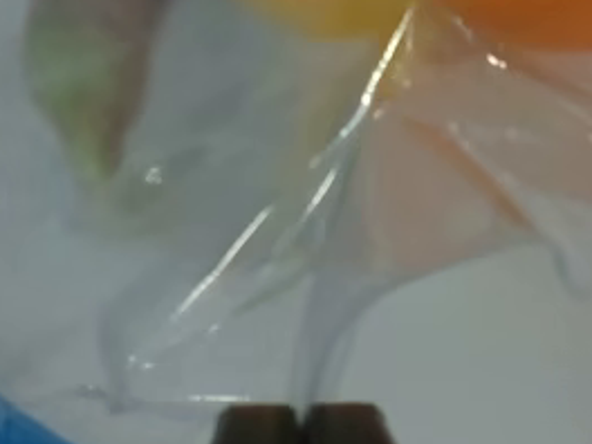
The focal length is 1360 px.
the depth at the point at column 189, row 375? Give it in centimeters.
35.0 cm.

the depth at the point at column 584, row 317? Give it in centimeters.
28.8 cm.

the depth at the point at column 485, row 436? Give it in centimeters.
29.9 cm.

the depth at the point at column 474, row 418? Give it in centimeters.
30.1 cm.

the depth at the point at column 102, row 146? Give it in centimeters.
37.9 cm.

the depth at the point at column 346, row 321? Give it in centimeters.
32.4 cm.

